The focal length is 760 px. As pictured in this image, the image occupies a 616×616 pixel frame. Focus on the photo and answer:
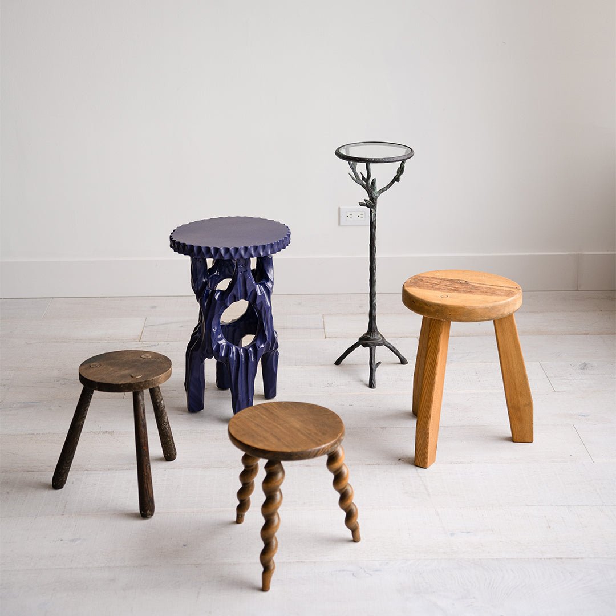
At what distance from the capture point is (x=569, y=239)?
313 centimetres

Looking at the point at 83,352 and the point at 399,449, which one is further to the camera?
the point at 83,352

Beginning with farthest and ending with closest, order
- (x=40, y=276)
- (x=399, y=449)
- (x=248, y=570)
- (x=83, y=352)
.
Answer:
(x=40, y=276) > (x=83, y=352) > (x=399, y=449) > (x=248, y=570)

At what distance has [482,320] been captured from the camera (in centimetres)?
179

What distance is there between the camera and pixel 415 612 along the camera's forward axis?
1455 mm

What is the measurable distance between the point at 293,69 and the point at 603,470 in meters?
1.83

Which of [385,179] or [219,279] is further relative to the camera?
[385,179]

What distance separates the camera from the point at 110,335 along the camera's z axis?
8.96 feet

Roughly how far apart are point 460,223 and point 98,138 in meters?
1.48

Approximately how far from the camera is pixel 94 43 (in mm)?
2836

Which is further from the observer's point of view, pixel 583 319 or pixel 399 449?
pixel 583 319

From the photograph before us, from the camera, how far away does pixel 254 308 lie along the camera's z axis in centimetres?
214

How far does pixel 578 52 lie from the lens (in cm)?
289

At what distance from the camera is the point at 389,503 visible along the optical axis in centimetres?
177

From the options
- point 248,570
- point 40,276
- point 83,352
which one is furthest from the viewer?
point 40,276

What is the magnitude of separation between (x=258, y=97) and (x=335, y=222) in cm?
58

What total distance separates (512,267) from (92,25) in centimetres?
190

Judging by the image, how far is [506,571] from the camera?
155cm

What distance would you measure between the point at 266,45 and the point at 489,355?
142 centimetres

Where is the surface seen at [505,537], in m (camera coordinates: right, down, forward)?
(0.43, 0.50, 1.65)

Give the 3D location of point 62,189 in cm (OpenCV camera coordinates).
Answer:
(-98, -47, 301)

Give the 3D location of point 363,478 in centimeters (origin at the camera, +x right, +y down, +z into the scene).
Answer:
(14, 42, 186)

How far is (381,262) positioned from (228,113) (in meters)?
0.86
